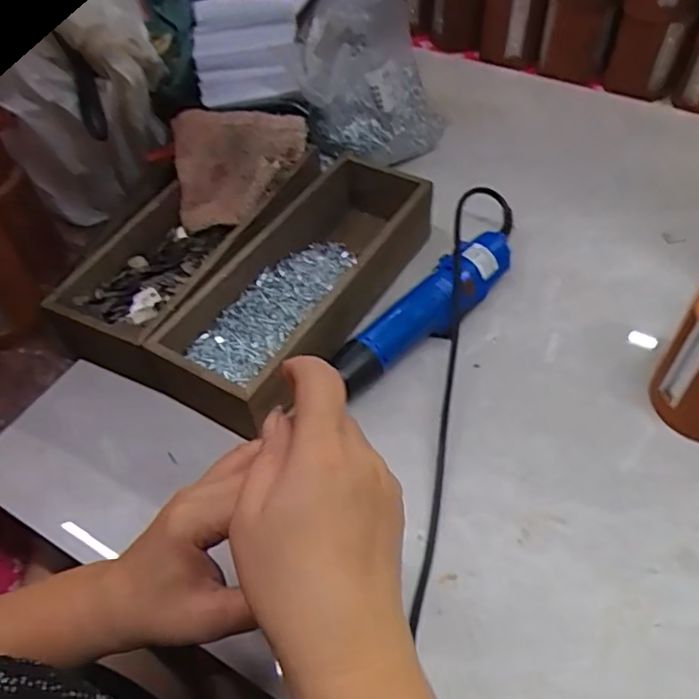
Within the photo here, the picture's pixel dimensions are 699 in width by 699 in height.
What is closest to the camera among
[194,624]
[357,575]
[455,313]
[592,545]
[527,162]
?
[357,575]

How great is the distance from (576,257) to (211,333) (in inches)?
13.96

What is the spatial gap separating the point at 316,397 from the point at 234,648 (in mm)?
225

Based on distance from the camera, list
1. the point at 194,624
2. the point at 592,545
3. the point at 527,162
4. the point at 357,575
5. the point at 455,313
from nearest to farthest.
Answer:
the point at 357,575, the point at 194,624, the point at 592,545, the point at 455,313, the point at 527,162

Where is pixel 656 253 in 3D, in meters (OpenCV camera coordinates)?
(0.295, -0.092, 0.588)

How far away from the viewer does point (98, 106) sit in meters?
0.521

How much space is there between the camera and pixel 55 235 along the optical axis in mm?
629

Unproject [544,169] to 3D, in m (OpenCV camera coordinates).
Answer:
(0.221, -0.204, 0.695)

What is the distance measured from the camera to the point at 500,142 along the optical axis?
718 millimetres

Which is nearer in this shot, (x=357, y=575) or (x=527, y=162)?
(x=357, y=575)

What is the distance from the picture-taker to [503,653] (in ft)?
1.232

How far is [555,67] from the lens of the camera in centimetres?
80.1

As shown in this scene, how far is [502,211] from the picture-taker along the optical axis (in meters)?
0.596

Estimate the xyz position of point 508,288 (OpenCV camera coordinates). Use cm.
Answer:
(14.8, -5.7, 56.9)

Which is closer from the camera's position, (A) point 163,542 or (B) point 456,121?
(A) point 163,542

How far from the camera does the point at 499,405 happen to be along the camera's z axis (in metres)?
0.487

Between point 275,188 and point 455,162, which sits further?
point 455,162

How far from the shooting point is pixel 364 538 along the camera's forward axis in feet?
0.730

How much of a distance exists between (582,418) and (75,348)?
421 mm

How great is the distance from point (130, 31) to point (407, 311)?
321mm

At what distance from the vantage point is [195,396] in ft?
1.552

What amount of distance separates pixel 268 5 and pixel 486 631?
59.4 centimetres

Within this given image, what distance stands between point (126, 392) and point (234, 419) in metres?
0.115
